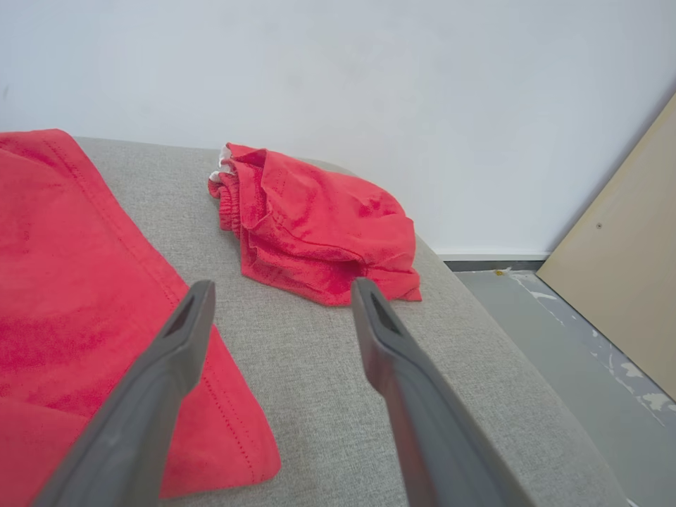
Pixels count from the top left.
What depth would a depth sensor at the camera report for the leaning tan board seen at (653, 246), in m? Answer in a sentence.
The depth is 0.839 metres.
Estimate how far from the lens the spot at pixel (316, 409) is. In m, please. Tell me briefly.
Approximately 0.177 metres.
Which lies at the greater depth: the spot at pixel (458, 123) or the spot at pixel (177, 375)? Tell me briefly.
Looks like the spot at pixel (458, 123).
